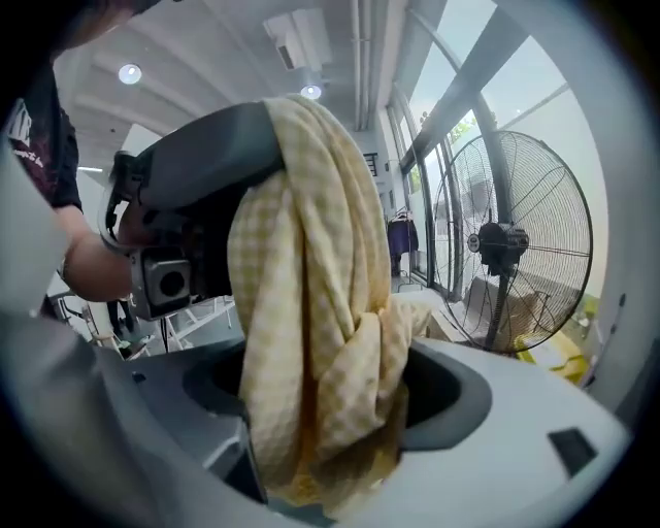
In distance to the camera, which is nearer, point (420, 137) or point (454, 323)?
point (454, 323)

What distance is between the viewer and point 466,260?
153.3cm

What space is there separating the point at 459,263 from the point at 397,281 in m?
1.640

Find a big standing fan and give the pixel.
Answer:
(505, 249)

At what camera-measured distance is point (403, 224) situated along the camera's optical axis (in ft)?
8.889

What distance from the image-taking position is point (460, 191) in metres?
1.471

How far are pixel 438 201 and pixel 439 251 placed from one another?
787 mm

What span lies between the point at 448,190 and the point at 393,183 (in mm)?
1785

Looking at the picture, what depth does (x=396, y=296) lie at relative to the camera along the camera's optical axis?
2.460 m

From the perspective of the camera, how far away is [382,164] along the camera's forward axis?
3.749 m

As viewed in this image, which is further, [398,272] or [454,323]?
[398,272]

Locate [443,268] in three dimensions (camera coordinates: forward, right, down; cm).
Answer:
(210.4, 180.7, 11.8)

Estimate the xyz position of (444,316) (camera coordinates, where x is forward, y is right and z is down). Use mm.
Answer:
(940, 847, 401)

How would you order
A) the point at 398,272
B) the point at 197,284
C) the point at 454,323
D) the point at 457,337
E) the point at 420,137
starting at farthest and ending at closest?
the point at 398,272 → the point at 420,137 → the point at 454,323 → the point at 457,337 → the point at 197,284

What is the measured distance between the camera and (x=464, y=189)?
1.388 meters

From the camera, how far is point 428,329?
1.055 metres

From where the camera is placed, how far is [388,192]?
3.725 m

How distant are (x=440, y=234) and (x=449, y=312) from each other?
1646 millimetres
